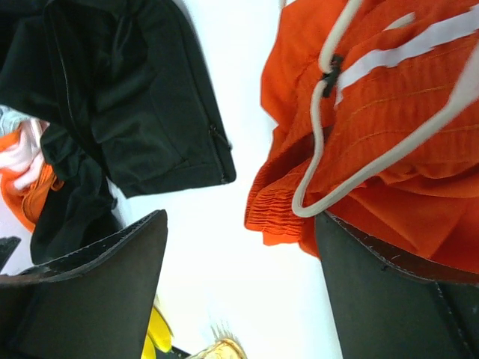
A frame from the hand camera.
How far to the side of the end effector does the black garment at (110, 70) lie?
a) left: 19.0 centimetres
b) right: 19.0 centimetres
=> a
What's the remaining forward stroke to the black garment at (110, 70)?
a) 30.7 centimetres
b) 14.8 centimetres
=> a
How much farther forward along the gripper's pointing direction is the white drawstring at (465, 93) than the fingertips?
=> 1.2 centimetres
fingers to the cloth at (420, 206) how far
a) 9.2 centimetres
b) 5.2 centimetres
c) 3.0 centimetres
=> a
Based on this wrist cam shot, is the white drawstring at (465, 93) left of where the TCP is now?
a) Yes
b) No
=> b
